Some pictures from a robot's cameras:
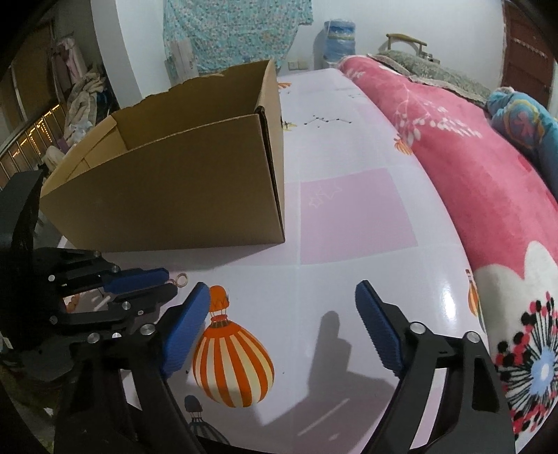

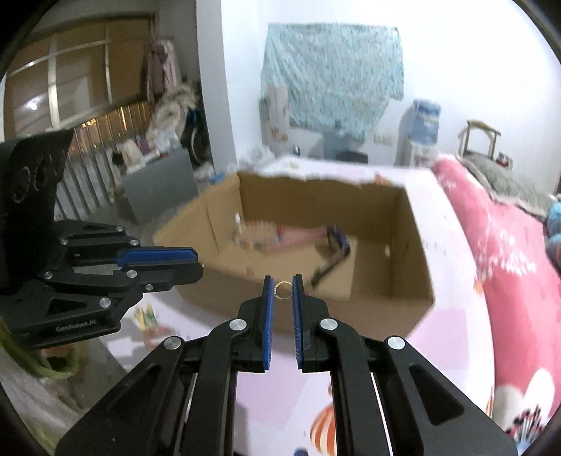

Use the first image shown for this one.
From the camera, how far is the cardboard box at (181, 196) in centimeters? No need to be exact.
The camera sees the cardboard box at (181, 196) at a depth of 13 cm.
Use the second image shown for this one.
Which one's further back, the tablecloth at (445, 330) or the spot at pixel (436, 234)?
Seen from the camera, of the tablecloth at (445, 330) and the spot at pixel (436, 234) the further one is the spot at pixel (436, 234).
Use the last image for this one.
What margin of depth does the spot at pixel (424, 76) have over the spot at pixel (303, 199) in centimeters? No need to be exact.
The range offset of the spot at pixel (424, 76) beyond the spot at pixel (303, 199) is 85 cm.
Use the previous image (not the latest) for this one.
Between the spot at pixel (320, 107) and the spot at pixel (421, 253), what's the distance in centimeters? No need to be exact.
The estimated distance from the spot at pixel (421, 253) to the spot at pixel (320, 107) is 32 cm.
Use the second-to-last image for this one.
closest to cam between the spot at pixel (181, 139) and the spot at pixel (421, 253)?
Looking at the spot at pixel (181, 139) and the spot at pixel (421, 253), what sits nearer the lens is the spot at pixel (181, 139).
